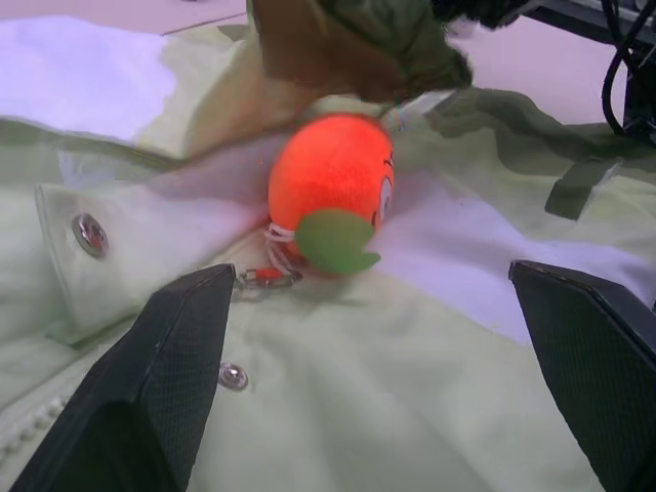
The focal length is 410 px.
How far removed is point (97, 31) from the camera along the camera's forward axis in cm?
26.1

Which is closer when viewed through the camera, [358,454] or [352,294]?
[358,454]

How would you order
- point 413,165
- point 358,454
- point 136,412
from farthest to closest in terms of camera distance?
1. point 413,165
2. point 358,454
3. point 136,412

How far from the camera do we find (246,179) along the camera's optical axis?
188 mm

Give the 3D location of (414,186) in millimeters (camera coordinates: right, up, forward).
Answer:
(47, 33, 220)

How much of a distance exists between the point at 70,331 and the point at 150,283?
1.08 inches

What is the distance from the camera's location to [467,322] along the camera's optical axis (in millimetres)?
163

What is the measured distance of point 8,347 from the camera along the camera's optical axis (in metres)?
0.123

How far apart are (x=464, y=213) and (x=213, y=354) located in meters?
0.159

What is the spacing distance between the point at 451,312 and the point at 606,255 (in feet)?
0.311

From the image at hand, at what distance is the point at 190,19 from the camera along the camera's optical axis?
1.134ft

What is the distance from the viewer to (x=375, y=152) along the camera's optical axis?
174 mm

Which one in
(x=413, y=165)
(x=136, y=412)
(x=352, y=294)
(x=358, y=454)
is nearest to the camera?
(x=136, y=412)

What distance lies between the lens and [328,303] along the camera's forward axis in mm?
162

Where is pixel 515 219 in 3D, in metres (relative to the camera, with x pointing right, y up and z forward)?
(0.100, 0.015, 0.216)

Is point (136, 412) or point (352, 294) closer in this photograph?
point (136, 412)

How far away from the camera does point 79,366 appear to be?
0.394ft

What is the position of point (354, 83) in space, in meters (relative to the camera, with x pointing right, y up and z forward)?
(0.012, 0.079, 0.193)

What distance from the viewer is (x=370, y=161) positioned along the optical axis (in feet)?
0.551

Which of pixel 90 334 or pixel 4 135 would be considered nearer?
pixel 90 334

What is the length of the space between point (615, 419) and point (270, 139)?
175 mm

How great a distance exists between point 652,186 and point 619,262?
98 millimetres

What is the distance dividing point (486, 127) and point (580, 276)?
230 mm
